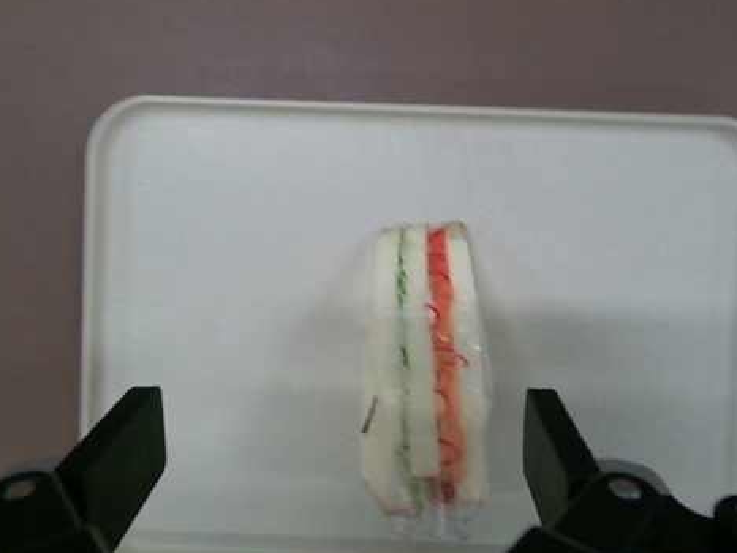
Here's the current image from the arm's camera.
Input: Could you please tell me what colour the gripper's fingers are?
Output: The gripper's fingers are black.
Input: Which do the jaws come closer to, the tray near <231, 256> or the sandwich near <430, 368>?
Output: The sandwich.
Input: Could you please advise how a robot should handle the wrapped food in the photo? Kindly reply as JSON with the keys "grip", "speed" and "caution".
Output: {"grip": "gentle, closing evenly on both sides", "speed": "slow", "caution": "avoid squashing the food or tearing the clear wrapper"}
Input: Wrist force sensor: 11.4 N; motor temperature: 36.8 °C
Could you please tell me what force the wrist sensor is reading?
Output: The wrist force sensor is reading 11.4 N.
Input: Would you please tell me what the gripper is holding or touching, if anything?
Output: The gripper doesn't appear to be holding anything, as its fingers are open.
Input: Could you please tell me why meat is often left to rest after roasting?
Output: Resting lets the juices settle back through the meat, so less is lost when it is carved.
